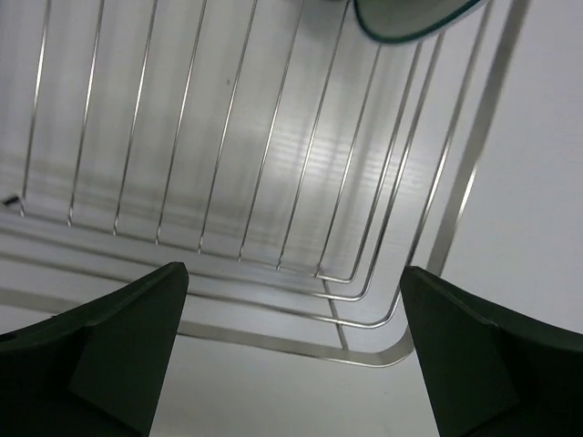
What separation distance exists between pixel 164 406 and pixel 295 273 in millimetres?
160

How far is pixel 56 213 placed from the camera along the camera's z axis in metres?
0.263

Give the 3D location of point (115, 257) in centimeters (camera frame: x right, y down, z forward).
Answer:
(-14.1, 2.6, 27.4)

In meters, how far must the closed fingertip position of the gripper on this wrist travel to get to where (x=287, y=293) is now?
0.152

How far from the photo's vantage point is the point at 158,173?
26.7 centimetres

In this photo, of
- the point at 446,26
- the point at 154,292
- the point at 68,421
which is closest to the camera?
the point at 68,421

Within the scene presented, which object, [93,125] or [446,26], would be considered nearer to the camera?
[446,26]

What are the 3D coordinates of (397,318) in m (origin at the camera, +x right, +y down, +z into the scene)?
(0.087, 0.084, 0.313)

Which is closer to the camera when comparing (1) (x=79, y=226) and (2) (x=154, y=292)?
(2) (x=154, y=292)

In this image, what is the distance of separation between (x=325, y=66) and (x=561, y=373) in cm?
25.4

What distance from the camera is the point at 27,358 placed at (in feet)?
0.204

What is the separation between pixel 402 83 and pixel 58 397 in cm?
28.2

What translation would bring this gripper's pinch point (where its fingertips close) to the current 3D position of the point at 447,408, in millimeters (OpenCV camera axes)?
(47, 33, -44)

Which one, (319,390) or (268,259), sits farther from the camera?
(319,390)

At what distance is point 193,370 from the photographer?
11.74 inches

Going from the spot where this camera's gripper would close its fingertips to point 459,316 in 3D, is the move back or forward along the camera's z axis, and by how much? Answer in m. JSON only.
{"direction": "back", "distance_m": 0.052}

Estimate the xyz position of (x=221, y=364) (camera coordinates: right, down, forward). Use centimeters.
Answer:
(-6.4, 11.9, 30.0)

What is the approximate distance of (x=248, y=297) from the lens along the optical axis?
0.293 meters

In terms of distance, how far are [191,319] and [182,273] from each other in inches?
6.30

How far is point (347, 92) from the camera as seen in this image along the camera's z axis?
0.897ft

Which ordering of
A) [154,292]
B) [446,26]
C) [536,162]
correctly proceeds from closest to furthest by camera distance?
[154,292] < [446,26] < [536,162]

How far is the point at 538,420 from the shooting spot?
67 mm

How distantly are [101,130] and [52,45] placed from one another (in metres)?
0.063

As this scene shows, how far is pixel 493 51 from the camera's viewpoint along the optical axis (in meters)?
0.282

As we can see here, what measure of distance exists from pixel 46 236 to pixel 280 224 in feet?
0.576

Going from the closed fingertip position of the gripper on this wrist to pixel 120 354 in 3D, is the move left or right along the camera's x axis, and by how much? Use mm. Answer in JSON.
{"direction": "left", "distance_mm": 44}

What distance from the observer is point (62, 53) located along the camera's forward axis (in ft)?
0.805
